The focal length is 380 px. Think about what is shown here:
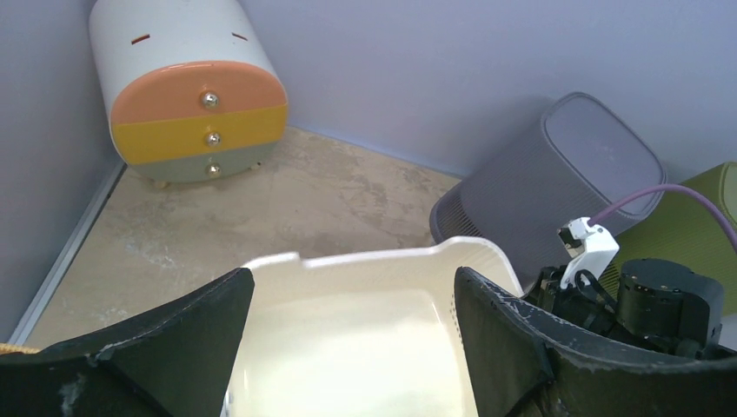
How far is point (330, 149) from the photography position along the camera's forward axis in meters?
0.76

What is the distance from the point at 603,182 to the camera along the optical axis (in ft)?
1.66

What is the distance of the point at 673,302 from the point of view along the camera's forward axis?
0.30 m

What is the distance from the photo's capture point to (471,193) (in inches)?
25.70

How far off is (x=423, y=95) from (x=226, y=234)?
42.0cm

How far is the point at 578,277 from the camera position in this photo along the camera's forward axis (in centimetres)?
41.0

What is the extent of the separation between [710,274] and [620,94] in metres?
0.33

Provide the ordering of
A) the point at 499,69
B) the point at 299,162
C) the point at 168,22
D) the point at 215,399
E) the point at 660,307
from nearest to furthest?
1. the point at 215,399
2. the point at 660,307
3. the point at 168,22
4. the point at 499,69
5. the point at 299,162

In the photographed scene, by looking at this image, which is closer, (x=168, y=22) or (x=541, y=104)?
(x=168, y=22)

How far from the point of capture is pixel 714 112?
2.135ft

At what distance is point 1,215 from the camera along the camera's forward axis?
426 mm

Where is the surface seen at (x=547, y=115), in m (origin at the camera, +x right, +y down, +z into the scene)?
(0.250, -0.139, 0.536)

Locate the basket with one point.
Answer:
(365, 339)

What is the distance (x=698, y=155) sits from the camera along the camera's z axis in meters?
0.74

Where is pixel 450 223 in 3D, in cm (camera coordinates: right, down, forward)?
(14.4, 2.1, 69.9)

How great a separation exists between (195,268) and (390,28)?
0.48 metres

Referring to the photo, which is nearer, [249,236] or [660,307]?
[660,307]

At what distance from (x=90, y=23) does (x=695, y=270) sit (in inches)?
38.68
